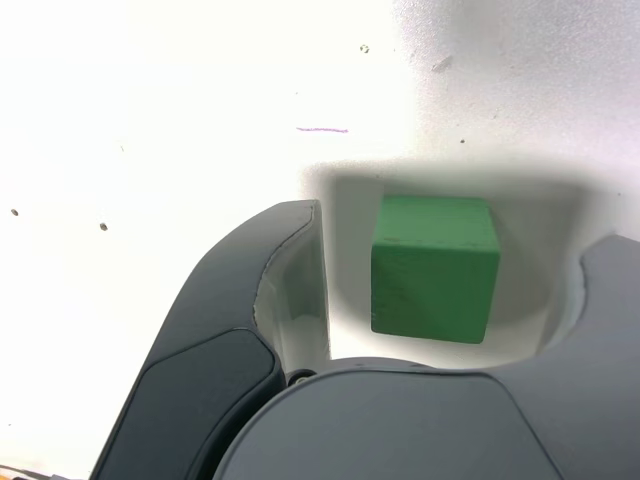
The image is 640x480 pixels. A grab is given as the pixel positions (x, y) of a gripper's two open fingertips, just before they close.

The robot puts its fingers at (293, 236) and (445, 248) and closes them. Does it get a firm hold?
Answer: No

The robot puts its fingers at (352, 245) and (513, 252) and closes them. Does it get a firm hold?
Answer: Yes

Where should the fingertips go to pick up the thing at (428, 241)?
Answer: [[351, 245], [513, 255]]

